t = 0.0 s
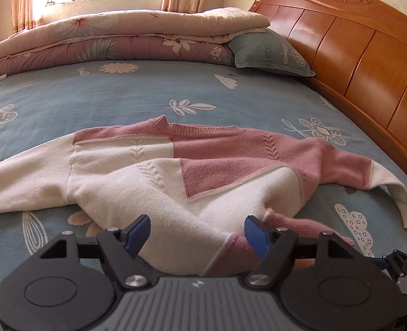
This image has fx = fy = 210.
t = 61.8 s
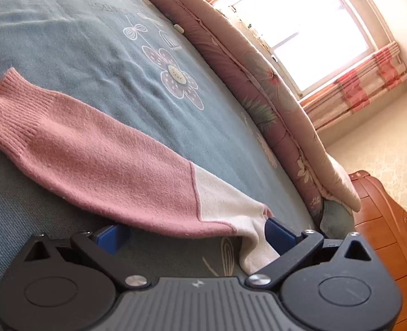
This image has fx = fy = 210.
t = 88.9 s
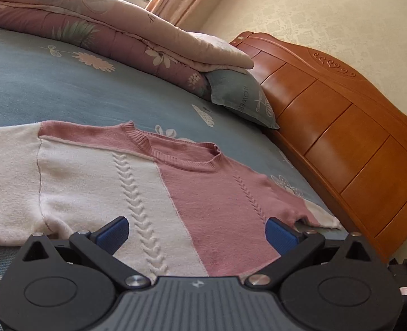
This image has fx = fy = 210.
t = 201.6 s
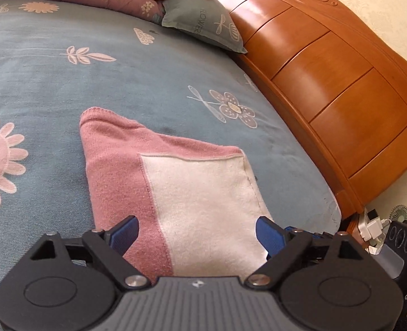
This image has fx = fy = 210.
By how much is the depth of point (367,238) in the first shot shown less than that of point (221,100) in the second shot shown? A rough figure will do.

30 cm

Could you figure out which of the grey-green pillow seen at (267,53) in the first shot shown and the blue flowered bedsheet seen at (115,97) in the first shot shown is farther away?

the grey-green pillow

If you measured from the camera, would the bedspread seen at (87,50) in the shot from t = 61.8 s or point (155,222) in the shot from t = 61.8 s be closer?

point (155,222) in the shot from t = 61.8 s

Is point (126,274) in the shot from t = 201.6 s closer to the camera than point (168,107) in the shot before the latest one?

yes

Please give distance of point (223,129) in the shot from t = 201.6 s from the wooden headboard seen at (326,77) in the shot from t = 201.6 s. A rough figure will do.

approximately 57 cm

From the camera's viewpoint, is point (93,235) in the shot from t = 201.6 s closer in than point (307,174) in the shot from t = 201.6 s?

yes

